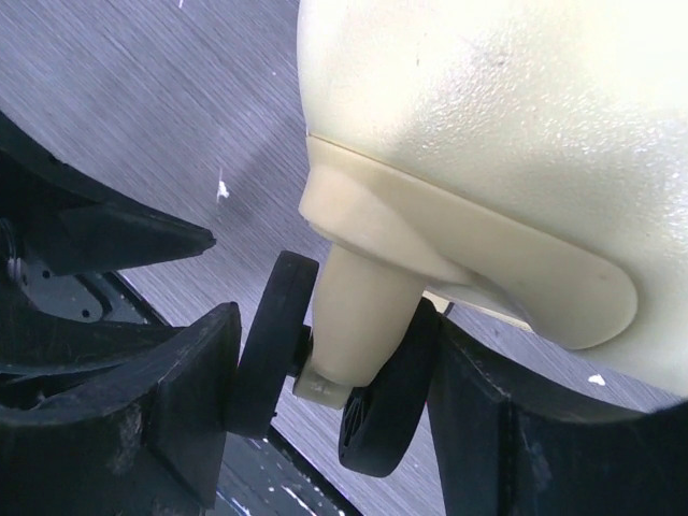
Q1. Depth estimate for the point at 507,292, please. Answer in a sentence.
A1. From the lens, the point at 507,292 is about 0.091 m away.

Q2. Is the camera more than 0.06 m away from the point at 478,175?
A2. yes

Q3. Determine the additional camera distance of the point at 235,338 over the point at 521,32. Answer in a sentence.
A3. From the viewpoint, the point at 235,338 is farther than the point at 521,32 by approximately 0.071 m.

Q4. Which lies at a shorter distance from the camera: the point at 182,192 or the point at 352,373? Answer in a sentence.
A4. The nearer to the camera, of the point at 182,192 and the point at 352,373, is the point at 352,373.

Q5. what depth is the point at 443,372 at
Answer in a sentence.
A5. Seen from the camera, the point at 443,372 lies at a depth of 0.118 m.

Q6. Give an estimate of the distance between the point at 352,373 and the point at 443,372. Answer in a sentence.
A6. distance from the point at 352,373 to the point at 443,372 is roughly 0.023 m

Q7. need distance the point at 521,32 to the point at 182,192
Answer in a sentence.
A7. The distance from the point at 521,32 to the point at 182,192 is 0.285 m.

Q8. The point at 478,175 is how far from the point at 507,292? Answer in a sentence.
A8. The direct distance between the point at 507,292 and the point at 478,175 works out to 0.025 m.

